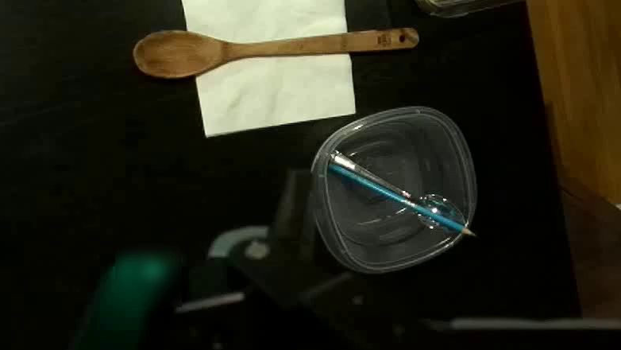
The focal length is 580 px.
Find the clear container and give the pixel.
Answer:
(444, 159)

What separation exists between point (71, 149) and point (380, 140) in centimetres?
31.2

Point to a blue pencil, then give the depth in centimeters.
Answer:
[392, 195], 62.7 centimeters

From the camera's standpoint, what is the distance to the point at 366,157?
639mm

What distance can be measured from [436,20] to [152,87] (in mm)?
318

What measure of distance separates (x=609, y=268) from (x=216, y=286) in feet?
4.174

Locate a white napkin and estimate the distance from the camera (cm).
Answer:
[279,97], 61.9 cm

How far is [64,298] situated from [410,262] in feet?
1.115

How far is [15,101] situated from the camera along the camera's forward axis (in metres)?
0.567

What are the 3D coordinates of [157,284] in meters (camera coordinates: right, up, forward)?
(-0.027, -0.019, 0.108)

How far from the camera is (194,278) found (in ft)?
0.385

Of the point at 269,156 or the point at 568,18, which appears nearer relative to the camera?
the point at 269,156

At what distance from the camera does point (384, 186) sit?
0.634 m

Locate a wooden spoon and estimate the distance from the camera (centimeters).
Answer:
(291, 46), 61.2 centimeters

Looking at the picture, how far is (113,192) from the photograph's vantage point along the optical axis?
59.7 centimetres

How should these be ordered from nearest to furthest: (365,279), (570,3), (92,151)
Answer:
(92,151) → (365,279) → (570,3)

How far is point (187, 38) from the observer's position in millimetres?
586

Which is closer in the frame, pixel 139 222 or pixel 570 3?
pixel 139 222

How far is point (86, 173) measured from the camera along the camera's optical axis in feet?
1.932

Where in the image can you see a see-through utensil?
[437, 211]

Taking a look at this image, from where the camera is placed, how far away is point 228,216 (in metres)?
0.624

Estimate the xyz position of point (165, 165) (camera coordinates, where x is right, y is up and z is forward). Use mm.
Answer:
(-145, 11, 604)
